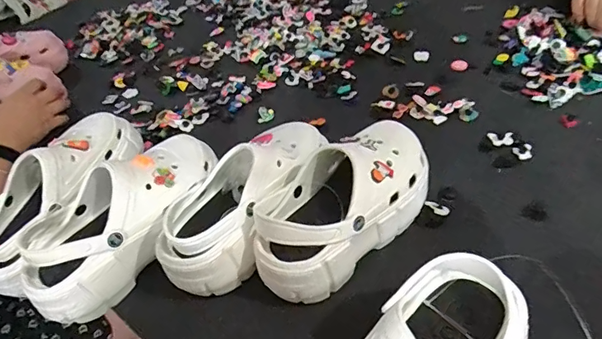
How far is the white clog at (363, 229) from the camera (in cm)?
48.0
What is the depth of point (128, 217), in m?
0.467
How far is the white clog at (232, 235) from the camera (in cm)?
49.9
